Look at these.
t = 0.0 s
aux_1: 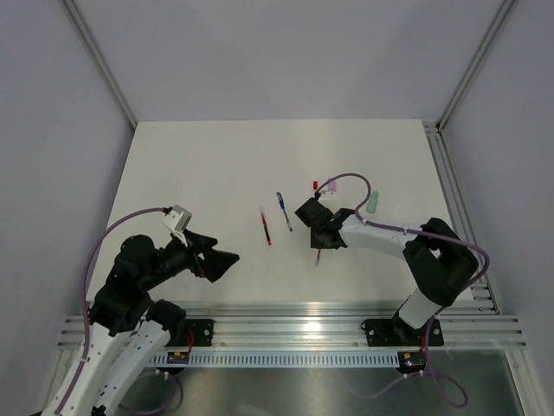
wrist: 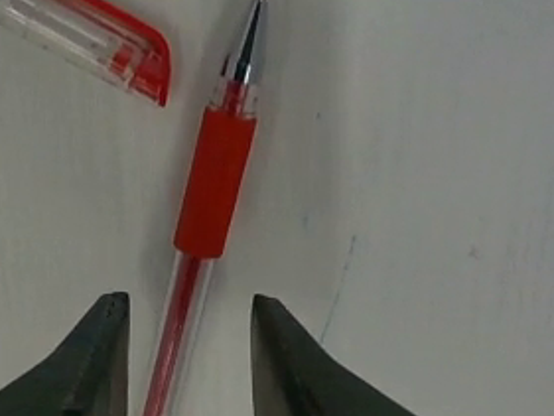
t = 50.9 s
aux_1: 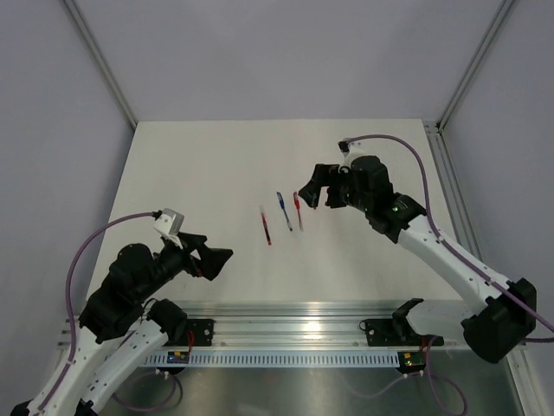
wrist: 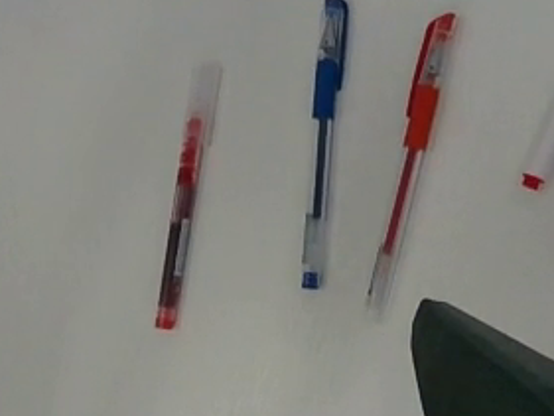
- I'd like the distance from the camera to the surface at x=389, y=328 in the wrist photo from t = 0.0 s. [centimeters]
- Approximately 17.4 cm
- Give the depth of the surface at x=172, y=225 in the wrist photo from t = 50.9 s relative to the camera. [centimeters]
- Approximately 40.4 cm
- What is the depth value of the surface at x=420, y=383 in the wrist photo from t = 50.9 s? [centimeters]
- Approximately 14.7 cm
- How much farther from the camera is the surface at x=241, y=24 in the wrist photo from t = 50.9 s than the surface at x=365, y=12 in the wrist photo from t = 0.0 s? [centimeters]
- 26.4 cm
